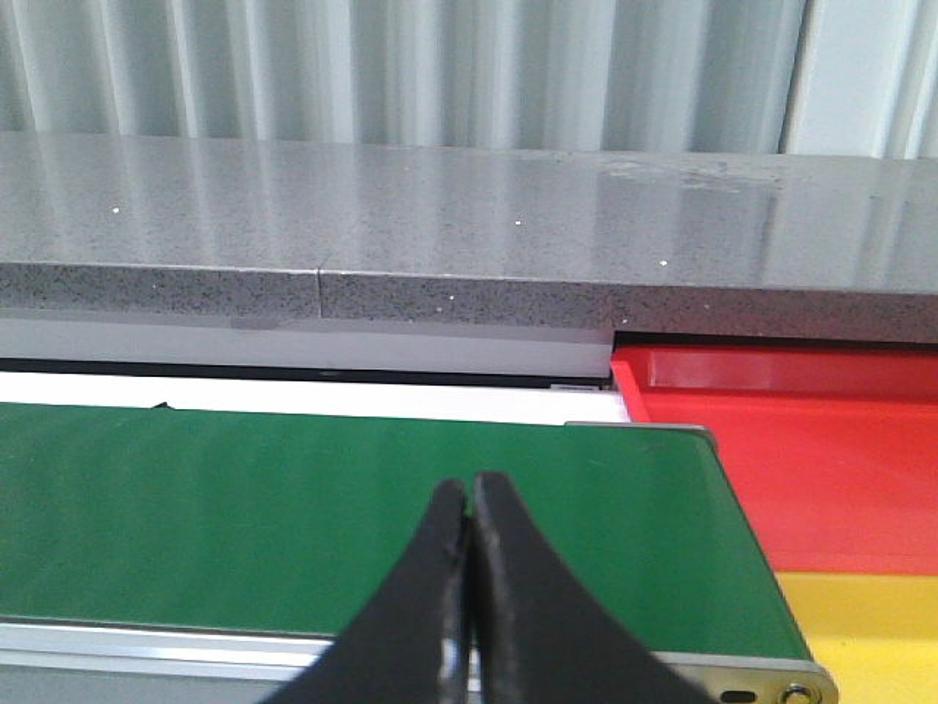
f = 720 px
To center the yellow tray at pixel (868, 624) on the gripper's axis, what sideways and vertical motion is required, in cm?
Right: 18.3 centimeters, down: 17.3 centimeters.
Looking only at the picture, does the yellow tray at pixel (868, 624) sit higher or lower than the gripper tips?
Lower.
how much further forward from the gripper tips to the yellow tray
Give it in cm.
17.3 centimeters.
